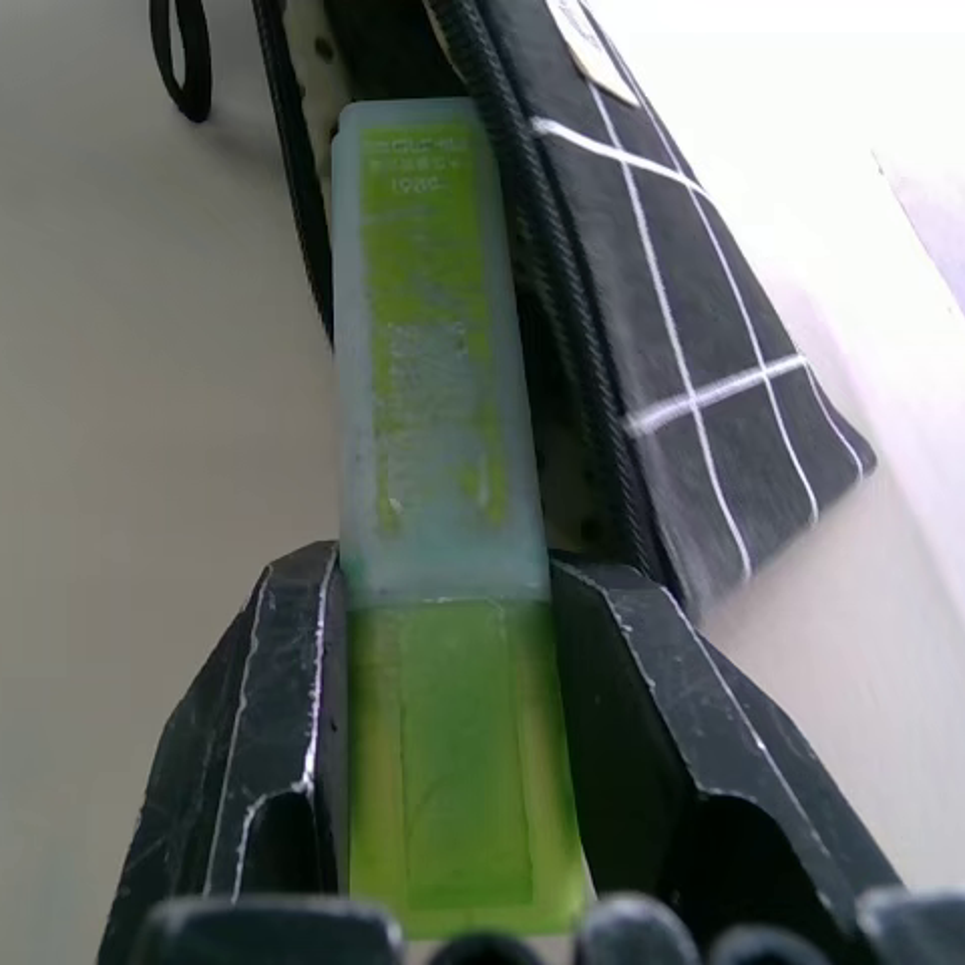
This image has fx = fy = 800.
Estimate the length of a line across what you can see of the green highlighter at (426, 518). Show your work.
True size: about 2.3 cm
Endpoints: (343, 521), (540, 514)
Apparent size = sqrt((540 - 343)^2 + (521 - 514)^2) = 197 px
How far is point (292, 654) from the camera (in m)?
0.07
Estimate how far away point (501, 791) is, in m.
0.08
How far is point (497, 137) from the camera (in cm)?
10.4
